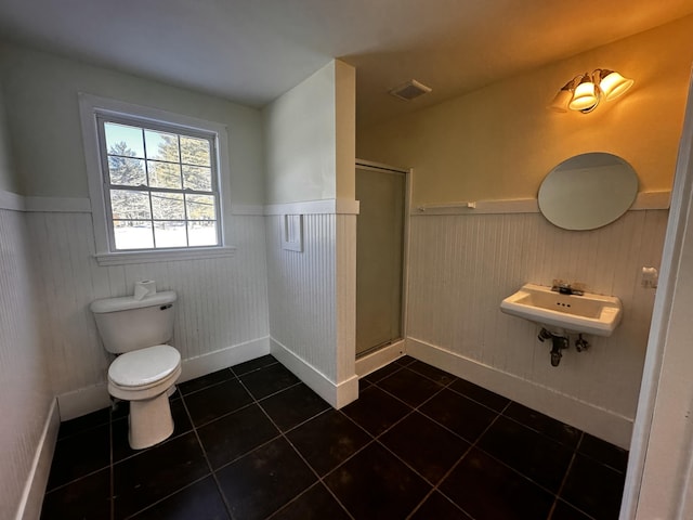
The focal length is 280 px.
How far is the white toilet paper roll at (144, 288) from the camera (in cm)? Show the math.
Edge pixels: (133, 290), (156, 290)
Actual size ≈ 15.8 cm
Size in pixels = 156 − 133 = 23 px
Distance from the camera = focal length × actual size / size in pixels = 280 × 15.8 / 23 = 192.3 cm
